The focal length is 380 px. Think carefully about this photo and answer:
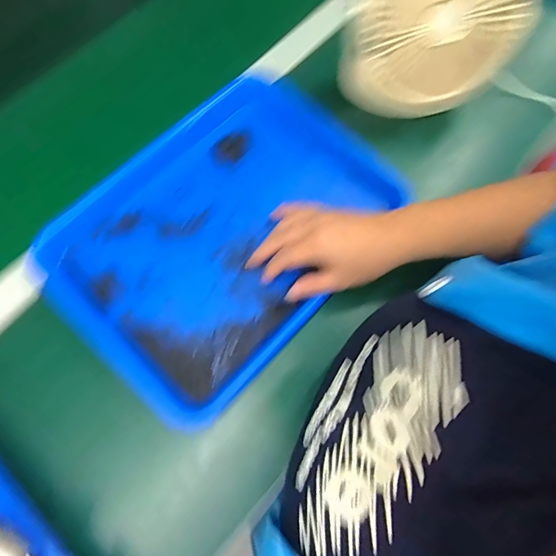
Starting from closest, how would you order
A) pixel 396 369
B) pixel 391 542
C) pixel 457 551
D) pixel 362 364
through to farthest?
pixel 457 551
pixel 391 542
pixel 396 369
pixel 362 364

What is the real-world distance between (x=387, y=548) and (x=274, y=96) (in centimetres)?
42.7

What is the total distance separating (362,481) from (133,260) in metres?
0.291

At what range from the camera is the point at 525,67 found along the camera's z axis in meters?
0.708

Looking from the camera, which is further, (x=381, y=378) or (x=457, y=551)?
(x=381, y=378)

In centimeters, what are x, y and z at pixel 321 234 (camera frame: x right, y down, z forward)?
(3.9, -3.9, 33.7)

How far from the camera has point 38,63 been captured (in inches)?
39.96

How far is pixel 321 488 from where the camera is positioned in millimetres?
255

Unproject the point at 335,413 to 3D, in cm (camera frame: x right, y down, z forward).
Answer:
(4.4, 10.2, 28.8)

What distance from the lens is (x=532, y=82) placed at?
732mm

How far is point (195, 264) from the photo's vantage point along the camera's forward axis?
402mm

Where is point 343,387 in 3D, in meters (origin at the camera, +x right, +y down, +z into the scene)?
(0.050, 0.084, 0.293)

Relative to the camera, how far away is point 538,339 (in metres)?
0.198

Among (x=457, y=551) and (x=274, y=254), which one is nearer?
(x=457, y=551)

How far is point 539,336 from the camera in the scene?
19.8 centimetres

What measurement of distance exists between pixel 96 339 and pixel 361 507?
0.261 metres

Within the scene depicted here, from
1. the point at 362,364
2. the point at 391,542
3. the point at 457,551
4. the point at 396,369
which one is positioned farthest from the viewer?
the point at 362,364

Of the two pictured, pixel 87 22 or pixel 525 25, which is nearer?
pixel 525 25

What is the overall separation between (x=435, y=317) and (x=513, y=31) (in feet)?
1.014

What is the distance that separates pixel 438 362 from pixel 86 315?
30.6cm

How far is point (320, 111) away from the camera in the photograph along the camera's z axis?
0.425 metres

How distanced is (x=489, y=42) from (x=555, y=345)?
33.4 centimetres

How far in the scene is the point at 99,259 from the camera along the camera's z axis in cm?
38.2
